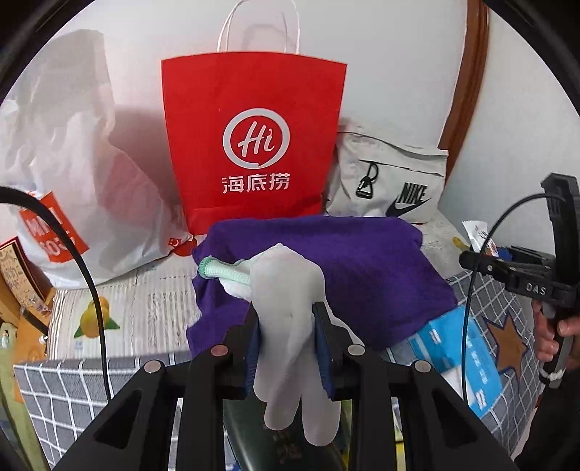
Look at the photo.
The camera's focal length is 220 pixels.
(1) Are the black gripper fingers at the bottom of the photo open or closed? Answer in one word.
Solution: Open
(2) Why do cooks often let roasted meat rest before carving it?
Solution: Resting helps the meat hold on to its juices when it is cut.
(3) Please verify whether the lens is less than 50 centimeters from the surface at column 368, row 160.
Solution: yep
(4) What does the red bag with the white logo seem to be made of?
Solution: Thick paper or card
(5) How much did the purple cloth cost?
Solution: I can't tell the cloth's price from a photo.
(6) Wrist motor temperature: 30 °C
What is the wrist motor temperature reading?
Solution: 30 °C
(7) From where the camera stands, is the white glove at column 290, row 308 or the surface at column 157, row 128 closer?
Solution: Should be the white glove at column 290, row 308.
